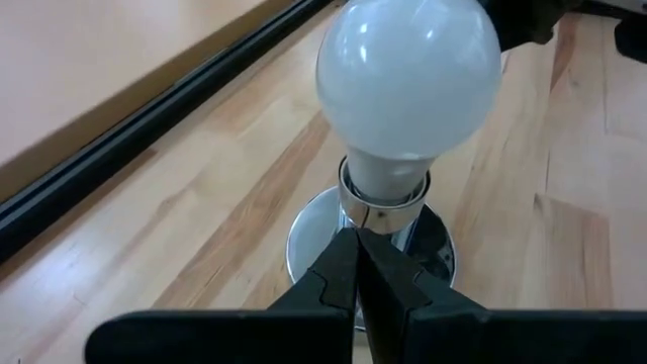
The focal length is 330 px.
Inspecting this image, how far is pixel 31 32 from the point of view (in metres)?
0.395

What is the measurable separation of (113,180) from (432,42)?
0.250m

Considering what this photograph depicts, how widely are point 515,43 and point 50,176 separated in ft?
1.004

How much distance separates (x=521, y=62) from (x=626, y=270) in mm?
241

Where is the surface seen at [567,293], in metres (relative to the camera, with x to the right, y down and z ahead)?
(0.140, 0.063, 0.188)

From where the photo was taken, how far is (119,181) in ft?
0.809

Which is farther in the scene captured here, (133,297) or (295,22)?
(295,22)

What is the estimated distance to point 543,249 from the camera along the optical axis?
0.676 feet

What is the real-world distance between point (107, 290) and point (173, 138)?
13.4cm

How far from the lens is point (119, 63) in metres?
0.345

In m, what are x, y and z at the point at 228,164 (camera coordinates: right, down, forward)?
(-0.076, -0.016, 0.257)

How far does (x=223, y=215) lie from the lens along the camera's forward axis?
22.6cm

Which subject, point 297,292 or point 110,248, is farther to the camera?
point 110,248

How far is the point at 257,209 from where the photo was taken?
228 millimetres

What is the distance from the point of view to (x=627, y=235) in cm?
21.2

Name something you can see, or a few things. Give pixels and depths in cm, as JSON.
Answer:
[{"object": "lightbulb", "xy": [410, 86], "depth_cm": 9.5}]

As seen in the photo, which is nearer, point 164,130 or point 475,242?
point 475,242

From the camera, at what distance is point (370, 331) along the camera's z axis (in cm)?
8.5
